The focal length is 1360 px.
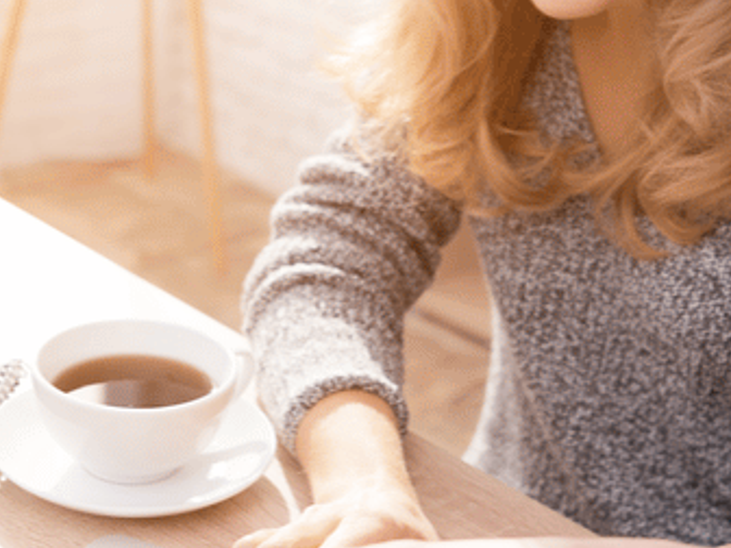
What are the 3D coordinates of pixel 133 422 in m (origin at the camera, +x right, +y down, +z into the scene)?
(-0.11, 0.07, 0.68)

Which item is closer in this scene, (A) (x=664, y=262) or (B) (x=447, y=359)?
(A) (x=664, y=262)

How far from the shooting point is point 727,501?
97 cm

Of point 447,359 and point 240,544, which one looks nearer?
point 240,544

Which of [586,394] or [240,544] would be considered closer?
[240,544]

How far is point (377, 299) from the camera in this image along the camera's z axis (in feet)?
3.15

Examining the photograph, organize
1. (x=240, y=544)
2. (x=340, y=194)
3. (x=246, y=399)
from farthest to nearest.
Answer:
(x=340, y=194)
(x=246, y=399)
(x=240, y=544)

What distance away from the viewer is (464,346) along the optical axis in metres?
2.46

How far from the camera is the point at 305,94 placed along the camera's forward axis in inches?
115

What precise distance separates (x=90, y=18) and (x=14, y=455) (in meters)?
2.43

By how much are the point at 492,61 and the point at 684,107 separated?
170 mm

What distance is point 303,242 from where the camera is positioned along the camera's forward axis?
98 cm

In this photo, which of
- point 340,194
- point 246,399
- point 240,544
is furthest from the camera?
point 340,194

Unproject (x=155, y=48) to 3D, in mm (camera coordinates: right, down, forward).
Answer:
(-491, -528, 3194)

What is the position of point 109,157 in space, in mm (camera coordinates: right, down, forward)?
(-593, -272, 3188)

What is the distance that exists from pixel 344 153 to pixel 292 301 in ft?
0.58

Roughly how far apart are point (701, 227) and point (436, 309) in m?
1.51

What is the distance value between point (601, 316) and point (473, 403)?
131cm

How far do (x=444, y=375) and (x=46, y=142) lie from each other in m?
1.21

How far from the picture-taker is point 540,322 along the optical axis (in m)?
1.00

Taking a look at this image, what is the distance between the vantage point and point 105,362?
0.76 meters

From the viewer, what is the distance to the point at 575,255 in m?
0.97

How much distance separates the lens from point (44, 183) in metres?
3.03
